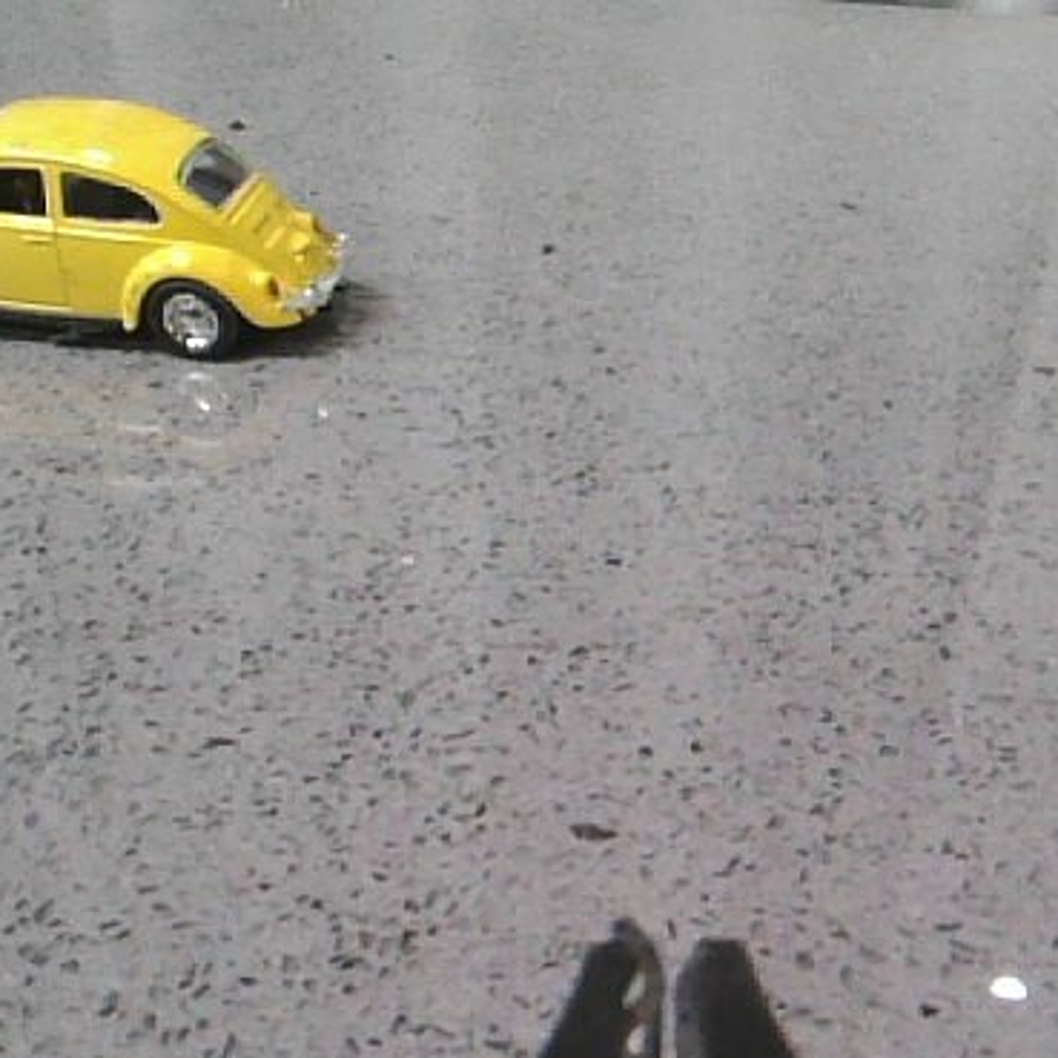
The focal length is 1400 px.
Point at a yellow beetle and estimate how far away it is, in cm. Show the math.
Location: (75, 207)
Edges: (60, 318), (80, 98)
Size in the image = √((80 − 60)² + (318 − 98)²) = 221 px
Actual size ≈ 4.6 cm
Distance = focal length × actual size ÷ size in the image = 1400 × 4.6 ÷ 221 = 29.1 cm
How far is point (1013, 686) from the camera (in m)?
0.225
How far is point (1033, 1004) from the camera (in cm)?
17.4
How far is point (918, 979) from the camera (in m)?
0.176
